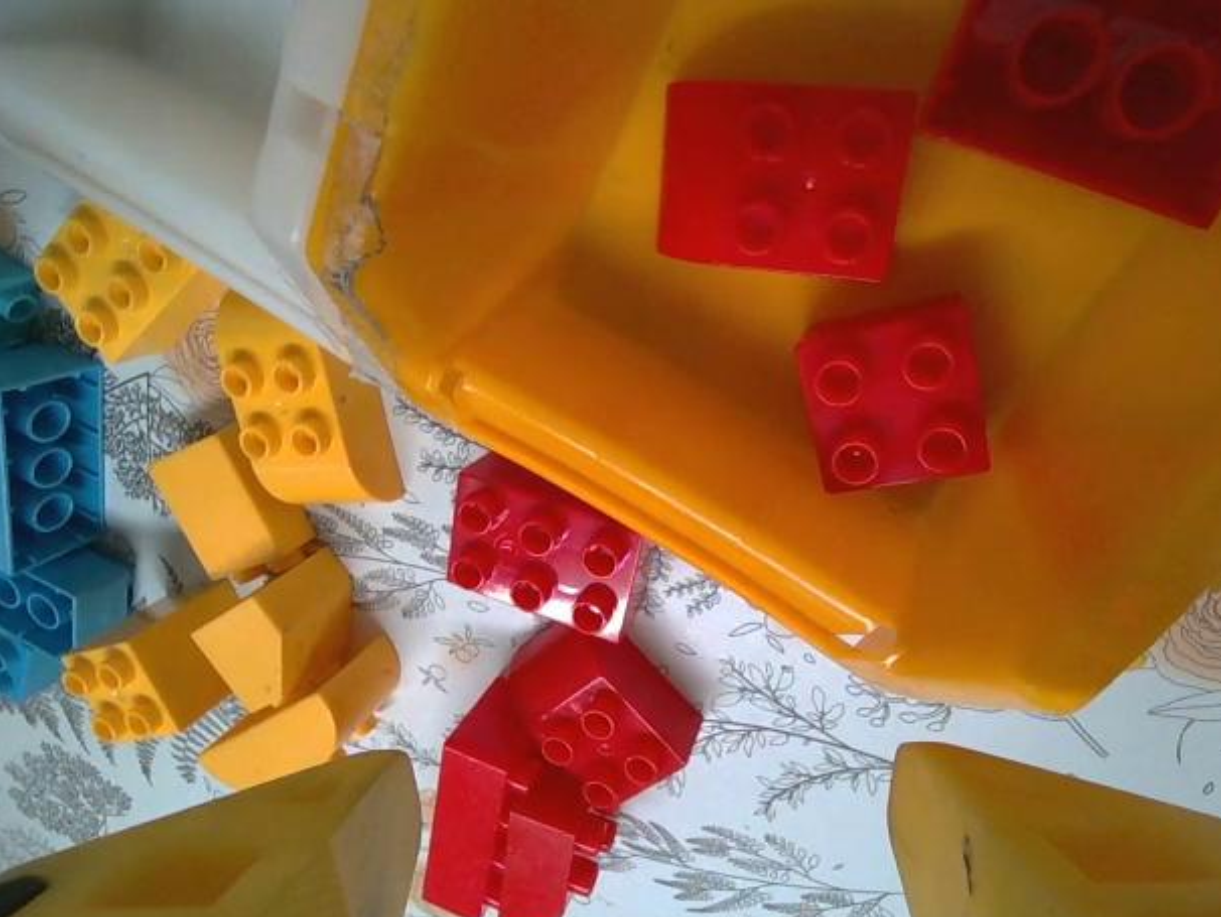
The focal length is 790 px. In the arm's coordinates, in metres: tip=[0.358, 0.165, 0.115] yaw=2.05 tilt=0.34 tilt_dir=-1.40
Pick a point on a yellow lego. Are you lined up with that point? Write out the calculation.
Yellow lego: pixel (129, 293)
Where the gripper would land: (750, 572)
Error right in the image ~ -0.159 m
Error up in the image ~ 0.047 m
Image right, in the arm's axes = (cos(yaw), sin(yaw)) = (cos(2.05), sin(2.05)) = (-0.461, 0.887)
Image up, in the arm's axes = (-sin(yaw), cos(yaw)) = (-0.887, -0.461)
Move = error right * image right + error up * image up = -0.159 * (-0.461, 0.887) + 0.047 * (-0.887, -0.461) = (0.032, -0.163) m
Target = tip + move = (0.358, 0.165) + (0.032, -0.163) = (0.390, 0.002) m
Distance to move = sqrt(0.032**2 + (-0.163)**2) = 0.166 m
Lined up (within 0.02 m)? 0.166 >= 0.02, so no
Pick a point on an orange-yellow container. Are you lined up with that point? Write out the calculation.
Orange-yellow container: pixel (484, 226)
Where the gripper would land: (750, 572)
Error right in the image ~ -0.048 m
Error up in the image ~ 0.062 m
Image right, in the arm's axes = (cos(yaw), sin(yaw)) = (cos(2.05), sin(2.05)) = (-0.461, 0.887)
Image up, in the arm's axes = (-sin(yaw), cos(yaw)) = (-0.887, -0.461)
Move = error right * image right + error up * image up = -0.048 * (-0.461, 0.887) + 0.062 * (-0.887, -0.461) = (-0.033, -0.071) m
Target = tip + move = (0.358, 0.165) + (-0.033, -0.071) = (0.325, 0.094) m
Distance to move = sqrt((-0.033)**2 + (-0.071)**2) = 0.078 m
Lined up (within 0.02 m)? 0.078 >= 0.02, so no
